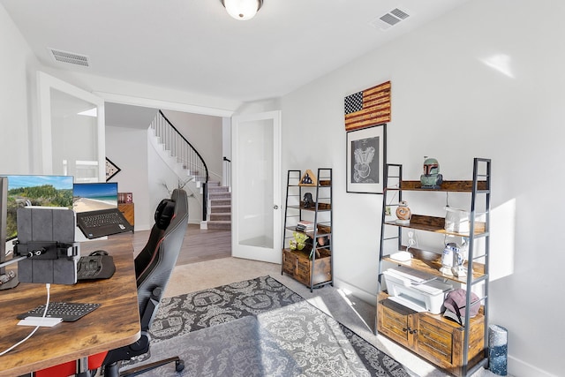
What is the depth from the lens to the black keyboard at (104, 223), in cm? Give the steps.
Edge pixels: (77, 226), (127, 220)
Physical span parallel to the image plane ≈ 35.2 cm
Span in the image = √((127 − 77)² + (226 − 220)²) = 50 px
Focal length ≈ 270 px
Depth = focal length × physical span ÷ span in the image = 270 × 35.2 ÷ 50 = 190.1 cm
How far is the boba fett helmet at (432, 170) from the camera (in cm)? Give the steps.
Edge pixels: (431, 157), (431, 188)
Physical span parallel to the image plane ≈ 21.1 cm
Span in the image = 188 − 157 = 31 px
Depth = focal length × physical span ÷ span in the image = 270 × 21.1 ÷ 31 = 183.8 cm
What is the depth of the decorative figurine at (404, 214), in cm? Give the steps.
Edge pixels: (402, 201), (406, 225)
Physical span parallel to the image plane ≈ 18.8 cm
Span in the image = √((406 − 402)² + (225 − 201)²) = 24 px
Depth = focal length × physical span ÷ span in the image = 270 × 18.8 ÷ 24 = 211.5 cm
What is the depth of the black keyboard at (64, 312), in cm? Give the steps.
Edge pixels: (17, 318), (100, 304)
Physical span parallel to the image plane ≈ 28.9 cm
Span in the image = √((100 − 17)² + (318 − 304)²) = 84 px
Depth = focal length × physical span ÷ span in the image = 270 × 28.9 ÷ 84 = 92.9 cm
